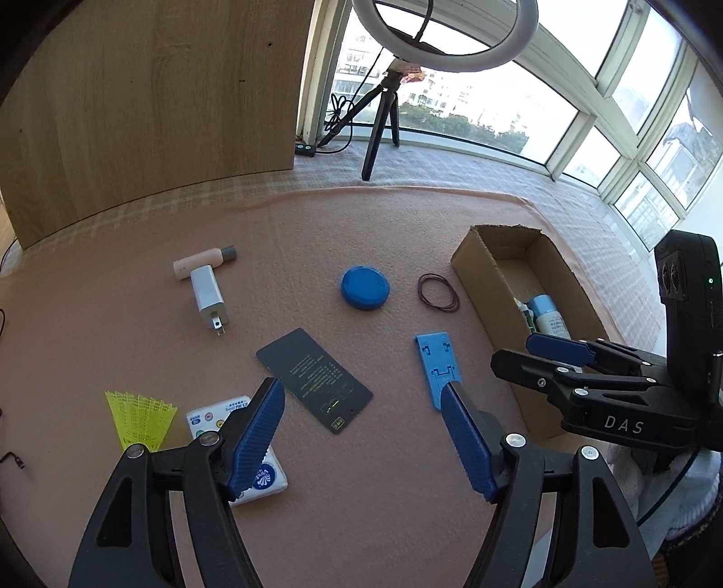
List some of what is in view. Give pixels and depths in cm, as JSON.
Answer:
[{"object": "dark card", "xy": [314, 378], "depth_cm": 23.1}]

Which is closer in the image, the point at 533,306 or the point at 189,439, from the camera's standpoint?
the point at 189,439

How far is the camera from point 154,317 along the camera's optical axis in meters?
0.219

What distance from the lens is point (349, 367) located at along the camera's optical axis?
245 mm

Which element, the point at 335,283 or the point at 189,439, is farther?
the point at 335,283

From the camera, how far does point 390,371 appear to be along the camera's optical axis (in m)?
0.252

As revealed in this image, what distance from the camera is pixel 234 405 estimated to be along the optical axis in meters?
0.178

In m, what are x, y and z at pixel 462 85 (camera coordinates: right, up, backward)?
(0.236, 0.528, -0.471)

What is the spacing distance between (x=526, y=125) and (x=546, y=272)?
1.986 ft

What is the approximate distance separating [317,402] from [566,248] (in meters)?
0.583

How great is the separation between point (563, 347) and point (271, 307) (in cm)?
25.8

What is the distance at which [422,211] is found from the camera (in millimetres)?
398

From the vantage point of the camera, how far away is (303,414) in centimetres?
21.4

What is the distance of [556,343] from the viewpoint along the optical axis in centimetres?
17.7

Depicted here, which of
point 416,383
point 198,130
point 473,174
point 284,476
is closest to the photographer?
point 284,476

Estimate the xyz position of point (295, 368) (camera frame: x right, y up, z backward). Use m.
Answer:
(-0.058, -0.051, -0.231)

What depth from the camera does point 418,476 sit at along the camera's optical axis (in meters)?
0.204

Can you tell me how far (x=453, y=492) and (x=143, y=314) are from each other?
0.343 meters
